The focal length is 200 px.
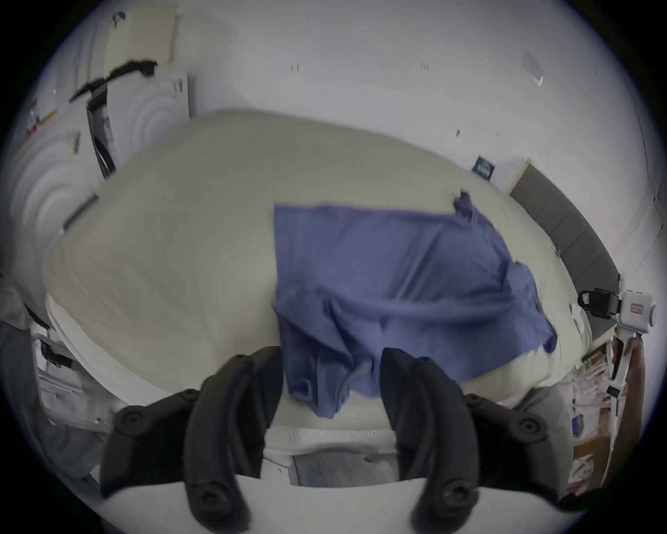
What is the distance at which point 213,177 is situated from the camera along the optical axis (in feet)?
1.11

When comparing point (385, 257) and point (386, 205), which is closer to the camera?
point (385, 257)

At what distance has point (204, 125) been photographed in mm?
548

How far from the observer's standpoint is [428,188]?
1.685ft

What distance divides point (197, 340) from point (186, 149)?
570mm

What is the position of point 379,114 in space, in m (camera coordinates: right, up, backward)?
(0.245, 0.826, -0.838)

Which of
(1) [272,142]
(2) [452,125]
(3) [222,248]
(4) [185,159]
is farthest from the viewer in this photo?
(2) [452,125]

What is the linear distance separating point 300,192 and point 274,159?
0.525 ft

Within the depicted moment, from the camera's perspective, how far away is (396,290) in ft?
0.84

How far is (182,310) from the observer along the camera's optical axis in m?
0.19

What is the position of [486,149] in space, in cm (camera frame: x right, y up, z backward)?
(98.9, 76.9, -86.9)

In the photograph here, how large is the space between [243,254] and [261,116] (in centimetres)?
84.8

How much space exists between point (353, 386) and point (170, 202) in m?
0.42

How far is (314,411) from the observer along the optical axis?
0.525ft

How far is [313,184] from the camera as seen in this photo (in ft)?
1.24

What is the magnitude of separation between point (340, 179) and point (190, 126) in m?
0.76

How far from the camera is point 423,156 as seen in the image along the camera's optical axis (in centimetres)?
77.4

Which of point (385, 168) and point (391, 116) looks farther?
point (391, 116)

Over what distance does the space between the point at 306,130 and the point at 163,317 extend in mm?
739

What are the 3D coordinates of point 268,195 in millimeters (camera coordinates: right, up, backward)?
(-119, 133, -332)

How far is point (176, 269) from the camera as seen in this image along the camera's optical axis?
0.21m

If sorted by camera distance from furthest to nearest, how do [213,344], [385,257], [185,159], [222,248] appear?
[185,159]
[385,257]
[222,248]
[213,344]

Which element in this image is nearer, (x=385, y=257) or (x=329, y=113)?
(x=385, y=257)
